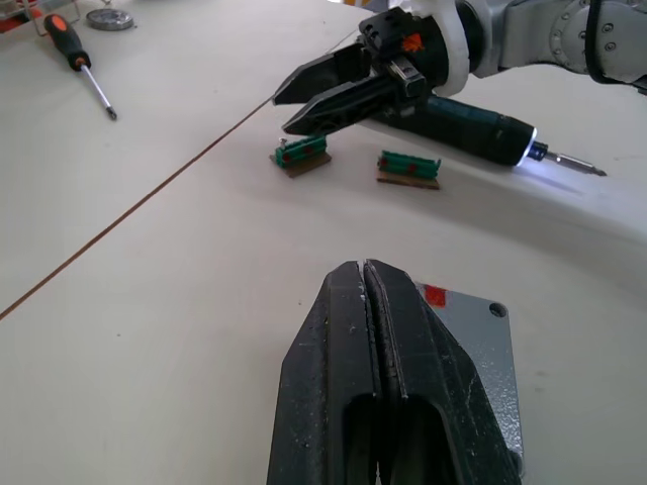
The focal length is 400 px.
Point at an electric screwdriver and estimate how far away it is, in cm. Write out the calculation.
Pixel: (471, 123)
Edges: (486, 159), (502, 115)
Span in the image = sqrt((502 - 486)**2 + (159 - 115)**2) = 47 px
Physical span ~ 3.9 cm
Distance = focal length * physical span / span in the image = 400 * 3.9 / 47 = 33.2 cm
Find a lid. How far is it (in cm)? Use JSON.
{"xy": [475, 344], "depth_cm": 16.1}
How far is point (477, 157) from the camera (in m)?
0.36
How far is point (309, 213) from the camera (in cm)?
27.9
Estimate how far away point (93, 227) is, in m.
0.25
